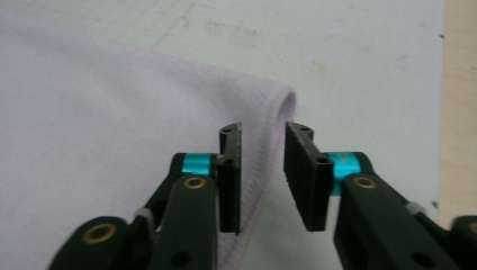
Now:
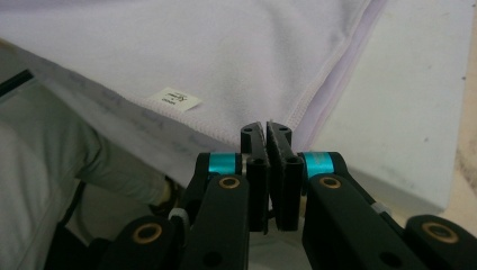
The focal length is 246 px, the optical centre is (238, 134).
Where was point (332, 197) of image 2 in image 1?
on the gripper
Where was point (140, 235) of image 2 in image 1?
on the gripper
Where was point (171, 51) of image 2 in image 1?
out of view
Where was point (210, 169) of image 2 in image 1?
on the gripper
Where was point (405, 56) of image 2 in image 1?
hidden
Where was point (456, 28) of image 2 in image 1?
[418, 86]
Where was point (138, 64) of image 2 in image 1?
out of view
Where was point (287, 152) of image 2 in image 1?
on the gripper
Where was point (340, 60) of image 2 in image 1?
hidden
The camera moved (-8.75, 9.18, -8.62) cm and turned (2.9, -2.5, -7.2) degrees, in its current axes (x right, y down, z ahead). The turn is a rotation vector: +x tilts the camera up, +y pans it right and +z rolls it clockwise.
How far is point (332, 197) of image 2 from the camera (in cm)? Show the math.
In image 1: it moves with the camera, so can't triangulate
Depth by eye ~ 6.3 cm
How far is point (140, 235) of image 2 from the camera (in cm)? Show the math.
In image 1: it moves with the camera, so can't triangulate
Depth by eye ~ 5.4 cm
